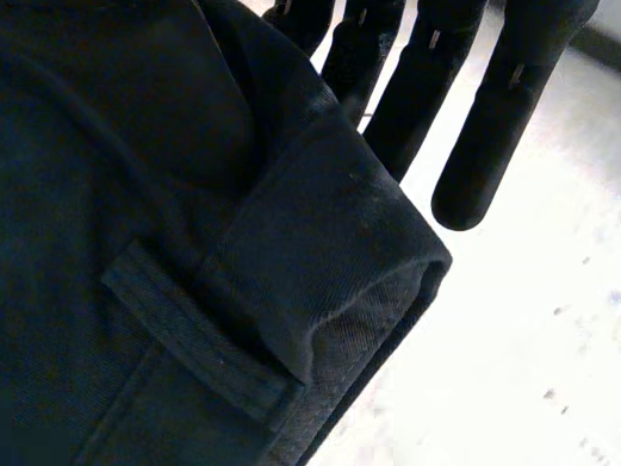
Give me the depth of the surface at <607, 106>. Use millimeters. 1063 mm
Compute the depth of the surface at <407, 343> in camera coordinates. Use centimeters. 59.0 cm
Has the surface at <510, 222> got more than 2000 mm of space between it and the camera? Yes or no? no
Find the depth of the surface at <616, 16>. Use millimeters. 1109 mm
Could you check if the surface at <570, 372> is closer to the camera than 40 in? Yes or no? yes
